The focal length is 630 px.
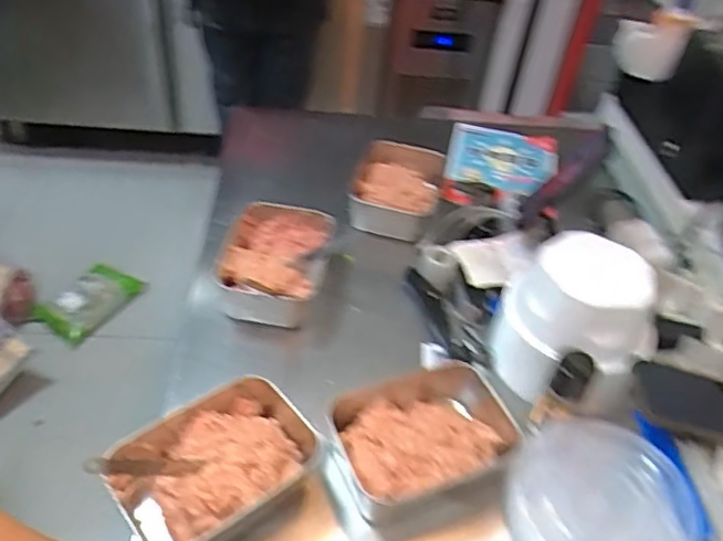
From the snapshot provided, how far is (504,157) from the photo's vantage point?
1233mm

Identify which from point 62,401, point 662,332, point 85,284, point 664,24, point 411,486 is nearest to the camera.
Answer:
point 411,486

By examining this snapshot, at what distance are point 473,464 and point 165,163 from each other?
2.187m

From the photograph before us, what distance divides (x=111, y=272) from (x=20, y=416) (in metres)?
0.508

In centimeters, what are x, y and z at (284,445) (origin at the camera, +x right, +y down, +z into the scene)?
(-7.6, 17.4, 62.6)

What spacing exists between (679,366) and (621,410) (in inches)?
3.16

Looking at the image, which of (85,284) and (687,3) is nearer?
(687,3)

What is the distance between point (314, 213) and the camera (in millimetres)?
898

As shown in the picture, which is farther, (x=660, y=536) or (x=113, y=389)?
(x=113, y=389)

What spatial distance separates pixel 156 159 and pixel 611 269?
2.179 meters

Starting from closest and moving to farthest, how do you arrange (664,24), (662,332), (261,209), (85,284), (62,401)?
1. (662,332)
2. (261,209)
3. (664,24)
4. (62,401)
5. (85,284)

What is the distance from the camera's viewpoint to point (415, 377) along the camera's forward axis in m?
0.692

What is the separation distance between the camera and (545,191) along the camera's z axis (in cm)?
91.0

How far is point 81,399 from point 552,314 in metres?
1.421

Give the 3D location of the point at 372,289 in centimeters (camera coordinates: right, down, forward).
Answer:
(1.5, 2.7, 88.9)

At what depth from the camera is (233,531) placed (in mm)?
594

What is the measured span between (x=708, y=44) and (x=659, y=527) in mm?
842

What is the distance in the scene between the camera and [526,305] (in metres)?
0.717

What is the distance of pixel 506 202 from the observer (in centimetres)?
99.6

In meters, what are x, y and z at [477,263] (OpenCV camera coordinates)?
(0.162, -0.010, 0.883)

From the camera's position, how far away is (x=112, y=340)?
180.3 centimetres

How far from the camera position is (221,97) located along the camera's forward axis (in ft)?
6.970

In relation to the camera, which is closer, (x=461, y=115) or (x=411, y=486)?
(x=411, y=486)
